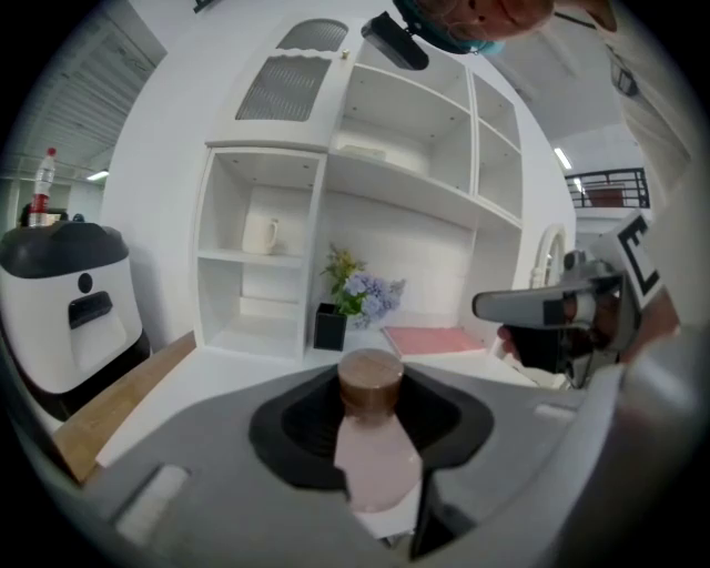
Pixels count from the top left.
(1) Camera distance of the point at 344,144? [centimetres]
Solution: About 50.4 cm from the camera.
(2) Give me the direct distance from the point at 369,219 to the point at 368,144. [centimetres]
Solution: It comes to 29.0 cm.
(3) Which has the lower depth value, the point at 429,240 or the point at 252,316?
Solution: The point at 252,316, I think.
(4) Is the point at 369,219 at a shallower depth than the point at 429,276? (yes/no)
Solution: Yes.
(5) From the point at 429,240, how far is the point at 343,330? [centimetres]
Solution: It comes to 49.2 cm.
